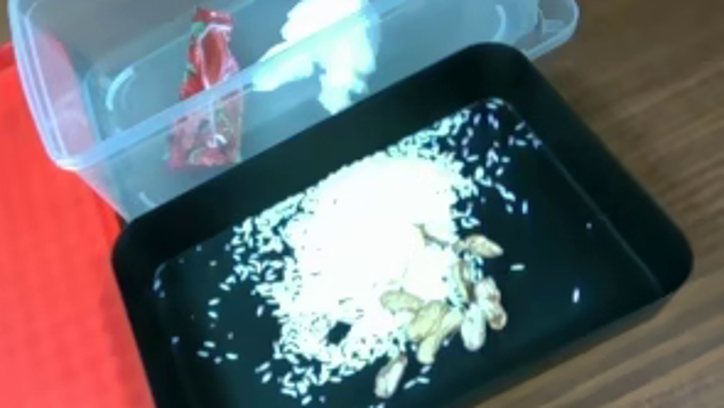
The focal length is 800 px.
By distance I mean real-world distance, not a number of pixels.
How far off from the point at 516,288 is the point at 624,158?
0.324ft

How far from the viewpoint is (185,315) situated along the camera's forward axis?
18.38 inches

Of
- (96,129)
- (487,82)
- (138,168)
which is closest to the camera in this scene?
(138,168)

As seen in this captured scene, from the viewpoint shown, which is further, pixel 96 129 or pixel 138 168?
pixel 96 129

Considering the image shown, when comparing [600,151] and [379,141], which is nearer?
[600,151]

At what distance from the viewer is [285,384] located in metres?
0.432

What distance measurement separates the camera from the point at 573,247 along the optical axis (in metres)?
0.442

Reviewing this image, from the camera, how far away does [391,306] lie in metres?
0.443

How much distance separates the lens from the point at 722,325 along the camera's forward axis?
0.408m

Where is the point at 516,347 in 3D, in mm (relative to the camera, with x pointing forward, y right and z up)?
(420, 76, -72)

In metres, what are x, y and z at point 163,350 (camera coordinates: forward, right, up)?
(0.448, -0.114, -0.084)

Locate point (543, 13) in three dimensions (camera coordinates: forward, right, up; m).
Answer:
(0.522, 0.112, 0.121)

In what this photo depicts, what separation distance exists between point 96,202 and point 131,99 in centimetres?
8.8

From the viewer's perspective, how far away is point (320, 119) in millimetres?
494

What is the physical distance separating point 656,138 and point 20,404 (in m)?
0.398

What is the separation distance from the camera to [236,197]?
0.483 metres

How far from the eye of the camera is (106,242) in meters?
0.508

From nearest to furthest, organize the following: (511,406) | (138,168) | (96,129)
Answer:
(511,406), (138,168), (96,129)

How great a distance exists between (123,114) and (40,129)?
133 mm

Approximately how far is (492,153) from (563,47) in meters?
0.089

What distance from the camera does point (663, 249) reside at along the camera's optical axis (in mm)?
410

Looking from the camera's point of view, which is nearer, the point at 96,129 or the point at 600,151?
the point at 600,151

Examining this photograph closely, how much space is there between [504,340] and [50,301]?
28.0 cm
